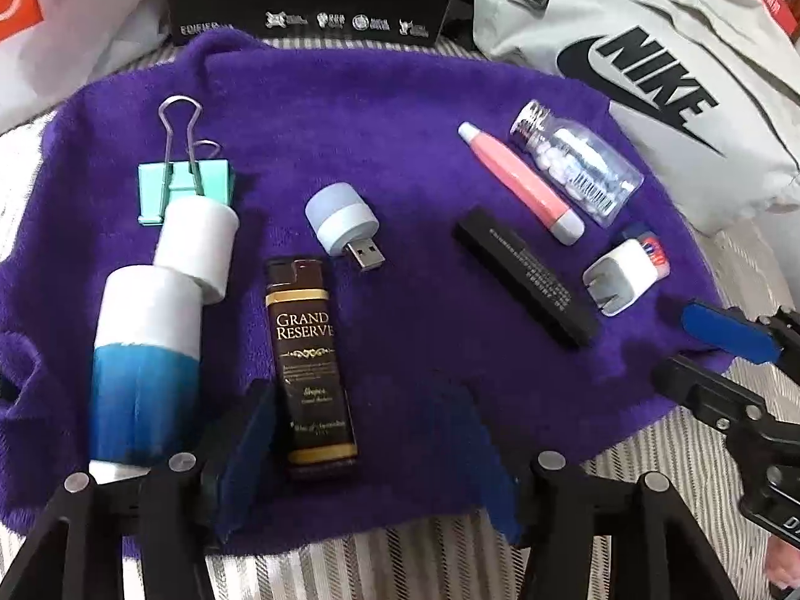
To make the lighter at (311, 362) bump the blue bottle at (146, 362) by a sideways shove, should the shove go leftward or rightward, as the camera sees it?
Leftward.

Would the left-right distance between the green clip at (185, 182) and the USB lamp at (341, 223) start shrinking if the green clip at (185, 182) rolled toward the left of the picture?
No.

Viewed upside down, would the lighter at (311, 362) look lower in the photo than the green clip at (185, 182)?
No.

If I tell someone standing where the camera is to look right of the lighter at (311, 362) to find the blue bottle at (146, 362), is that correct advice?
No.

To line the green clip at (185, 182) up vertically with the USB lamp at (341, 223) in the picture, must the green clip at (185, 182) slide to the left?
No.

